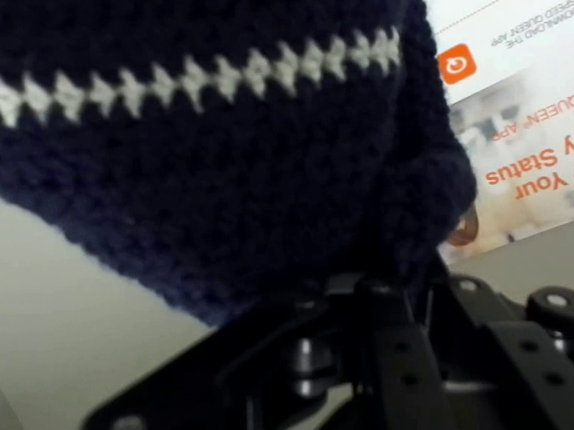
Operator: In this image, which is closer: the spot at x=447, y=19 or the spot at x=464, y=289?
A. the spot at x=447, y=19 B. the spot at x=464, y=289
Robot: B
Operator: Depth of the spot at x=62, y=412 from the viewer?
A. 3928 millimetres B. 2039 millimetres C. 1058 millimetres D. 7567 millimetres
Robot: C
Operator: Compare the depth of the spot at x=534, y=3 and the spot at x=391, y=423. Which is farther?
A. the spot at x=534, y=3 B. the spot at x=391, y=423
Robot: A
